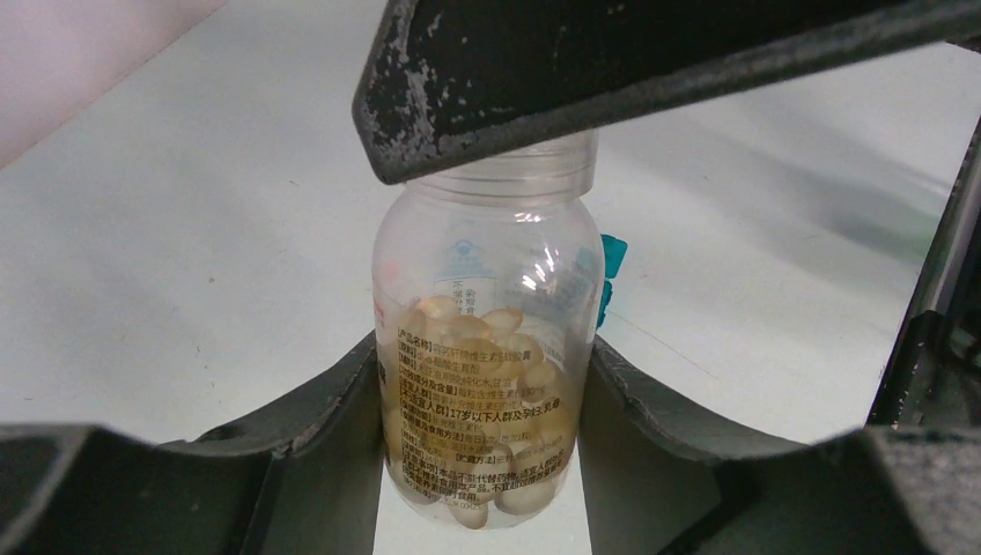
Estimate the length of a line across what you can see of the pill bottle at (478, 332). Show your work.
Real size ≈ 4.7 cm
Endpoints: (376, 338), (595, 327)
Size in the image = √((595 - 376)² + (338 - 327)²) = 219 px
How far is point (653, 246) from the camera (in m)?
0.40
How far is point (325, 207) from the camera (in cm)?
41.9
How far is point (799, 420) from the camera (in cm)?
33.5
